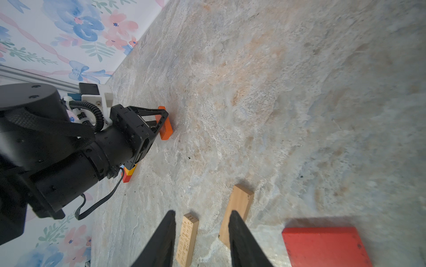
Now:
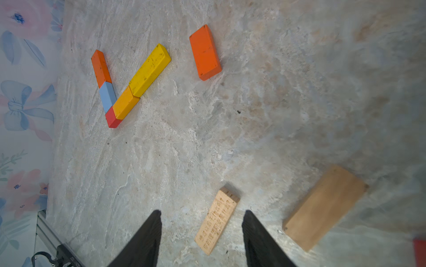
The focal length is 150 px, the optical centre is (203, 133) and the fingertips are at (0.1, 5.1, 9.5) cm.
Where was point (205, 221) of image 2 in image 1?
[179, 241]
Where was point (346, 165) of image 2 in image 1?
[244, 183]
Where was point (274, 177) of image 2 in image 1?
[213, 200]
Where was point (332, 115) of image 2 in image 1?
[231, 151]
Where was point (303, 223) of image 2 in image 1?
[226, 229]
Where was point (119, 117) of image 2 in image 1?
[129, 174]
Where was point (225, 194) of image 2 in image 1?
[187, 218]
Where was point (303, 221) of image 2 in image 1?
[225, 227]
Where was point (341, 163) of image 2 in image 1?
[241, 182]
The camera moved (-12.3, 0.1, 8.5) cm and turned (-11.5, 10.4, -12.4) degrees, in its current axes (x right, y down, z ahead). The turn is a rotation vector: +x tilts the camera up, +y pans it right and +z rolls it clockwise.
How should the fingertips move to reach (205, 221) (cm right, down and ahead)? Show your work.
Match in image 1: (179, 241)
Lens distortion: small
With the camera's turn undone = (179, 241) rotated by (11.5, -10.4, 12.4) degrees = (136, 196)
Parallax in x = 136 − 205 = -69 px
Pixels from centre = 136 − 203 = -67 px
Depth = (focal length × move right − pixels from centre × move ahead) ÷ parallax = (150 × (-12.3) − (-67) × 8.5) ÷ (-69) = (-1845 − (-569.5)) ÷ (-69) = -1275.5 ÷ (-69) = 18.5 cm
Right of the camera ≈ 0.2 cm
Down from the camera ≈ 10.2 cm
From the fingertips = (right, down, depth) − fingertips = (0.2, 10.2, 18.5) − (0.1, 5.1, 9.5) = (0.1, 5.1, 9.0) cm
If I closed now, would that point be between the fingertips? no
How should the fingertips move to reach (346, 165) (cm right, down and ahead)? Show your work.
Match in image 1: (244, 183)
Lens distortion: small
With the camera's turn undone = (244, 183) rotated by (11.5, -10.4, 12.4) degrees = (207, 155)
Parallax in x = 207 − 346 = -139 px
Pixels from centre = 207 − 203 = 4 px
Depth = (focal length × move right − pixels from centre × move ahead) ÷ parallax = (150 × (-12.3) − 4 × 8.5) ÷ (-139) = (-1845 − 34) ÷ (-139) = -1879 ÷ (-139) = 13.5 cm
Right of the camera ≈ 13.0 cm
Down from the camera ≈ 2.7 cm
From the fingertips = (right, down, depth) − fingertips = (13.0, 2.7, 13.5) − (0.1, 5.1, 9.5) = (12.9, -2.4, 4.0) cm
If I closed now, would that point be between the fingertips? no
